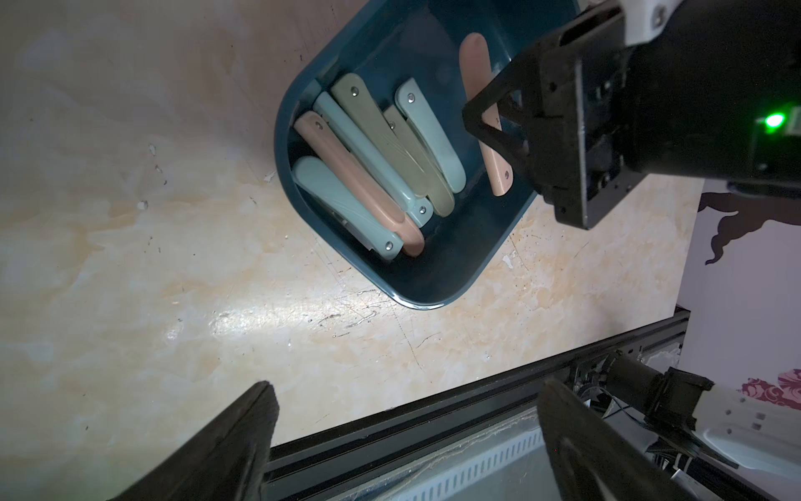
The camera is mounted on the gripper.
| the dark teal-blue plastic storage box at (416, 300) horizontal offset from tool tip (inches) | 0.4 to the right |
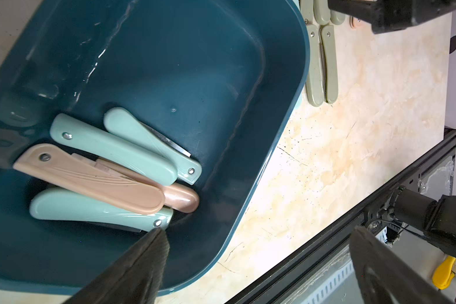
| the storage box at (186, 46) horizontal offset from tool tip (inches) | 2.6 to the left |
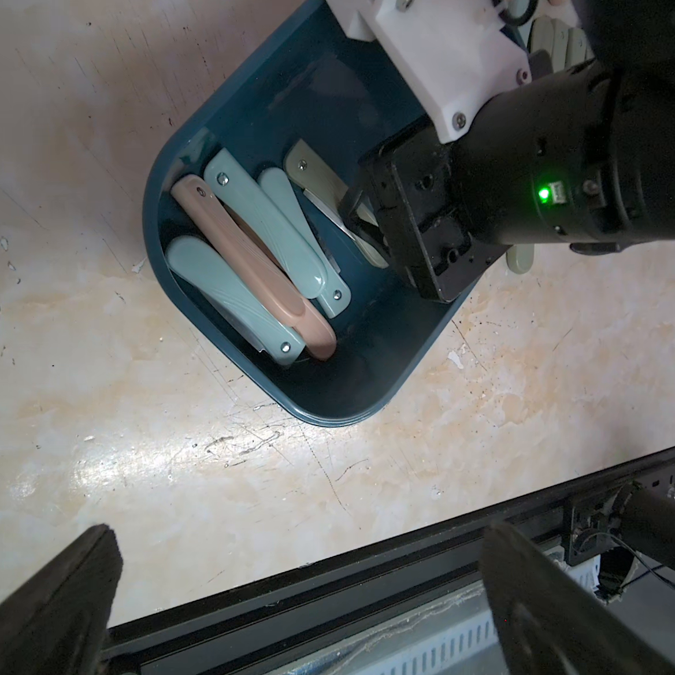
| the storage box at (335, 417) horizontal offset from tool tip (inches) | 0.9 to the right |
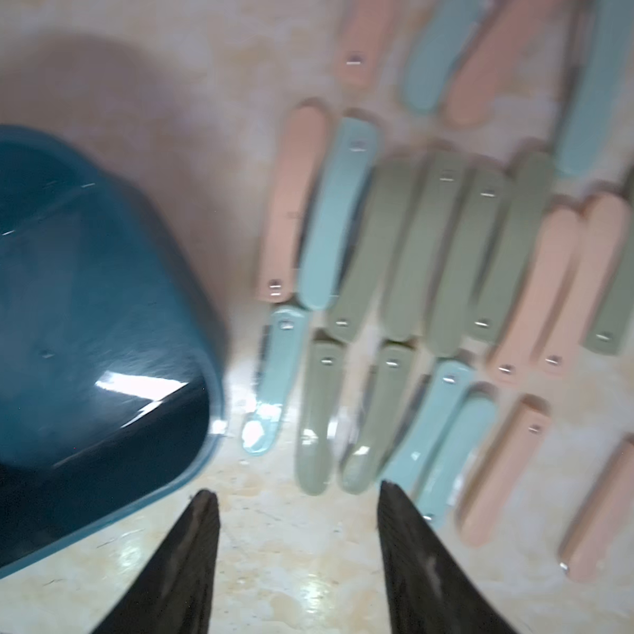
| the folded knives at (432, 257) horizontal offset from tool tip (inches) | 2.9 to the right |
